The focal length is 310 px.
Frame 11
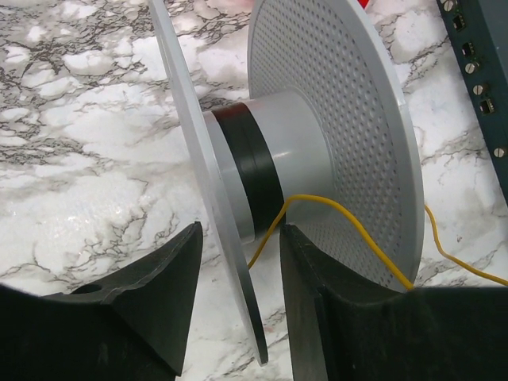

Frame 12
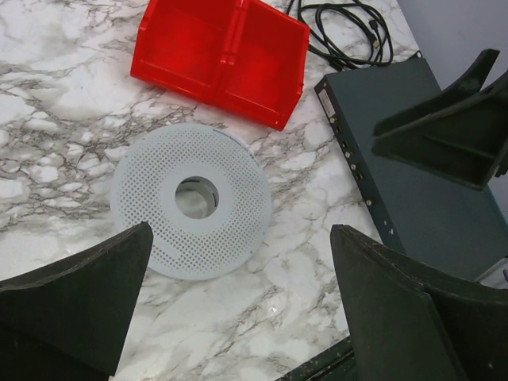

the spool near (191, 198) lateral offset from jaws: 3.4 in left.
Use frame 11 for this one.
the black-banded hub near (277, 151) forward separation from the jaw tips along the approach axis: 1.2 in.
